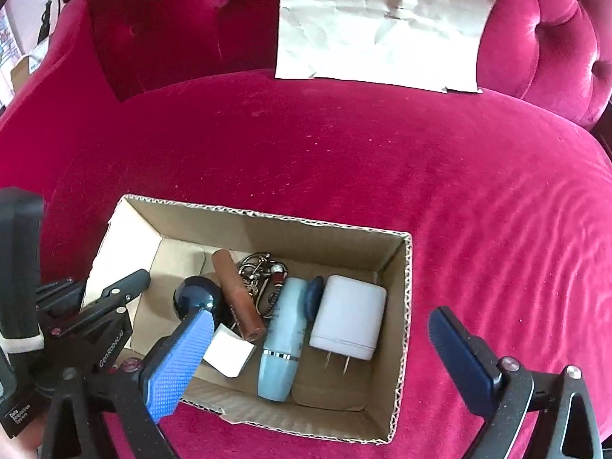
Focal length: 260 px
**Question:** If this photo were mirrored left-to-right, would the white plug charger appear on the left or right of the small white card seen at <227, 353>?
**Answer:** left

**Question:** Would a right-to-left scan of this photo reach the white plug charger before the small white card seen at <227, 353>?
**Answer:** yes

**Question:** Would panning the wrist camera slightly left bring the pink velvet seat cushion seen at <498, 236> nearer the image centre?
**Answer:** no

